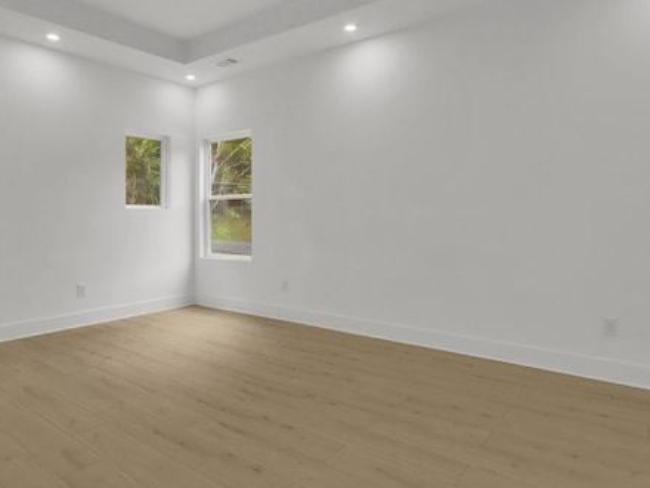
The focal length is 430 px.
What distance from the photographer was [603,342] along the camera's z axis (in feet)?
10.5

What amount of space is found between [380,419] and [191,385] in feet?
4.35

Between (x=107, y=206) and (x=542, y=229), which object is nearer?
(x=542, y=229)

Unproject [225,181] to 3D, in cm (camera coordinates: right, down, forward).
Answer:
(-133, -84, 566)

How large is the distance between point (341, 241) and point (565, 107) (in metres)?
2.28

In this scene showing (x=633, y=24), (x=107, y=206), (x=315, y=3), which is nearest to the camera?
(x=633, y=24)

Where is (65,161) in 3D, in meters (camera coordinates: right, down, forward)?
(-2.73, -0.87, 4.43)

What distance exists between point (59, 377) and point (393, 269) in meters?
2.86

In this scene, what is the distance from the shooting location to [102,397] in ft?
9.27

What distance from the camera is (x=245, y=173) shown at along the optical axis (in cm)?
539

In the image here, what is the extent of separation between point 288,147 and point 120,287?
2530 millimetres

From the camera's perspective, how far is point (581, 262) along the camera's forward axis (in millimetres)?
3269

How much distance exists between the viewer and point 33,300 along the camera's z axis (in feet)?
13.9

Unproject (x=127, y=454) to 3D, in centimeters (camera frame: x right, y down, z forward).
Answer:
(-96, 102, 215)

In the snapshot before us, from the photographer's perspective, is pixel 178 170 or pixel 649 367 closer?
pixel 649 367

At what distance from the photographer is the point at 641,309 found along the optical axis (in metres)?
3.08

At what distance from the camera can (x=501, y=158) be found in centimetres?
356

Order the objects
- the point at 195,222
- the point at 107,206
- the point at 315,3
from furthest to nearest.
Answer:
the point at 195,222
the point at 107,206
the point at 315,3

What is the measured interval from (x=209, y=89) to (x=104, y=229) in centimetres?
223

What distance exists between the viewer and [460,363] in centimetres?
358

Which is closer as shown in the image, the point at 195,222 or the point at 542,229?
the point at 542,229

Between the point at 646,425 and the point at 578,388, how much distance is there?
53 cm

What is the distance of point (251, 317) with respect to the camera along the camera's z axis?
16.7ft
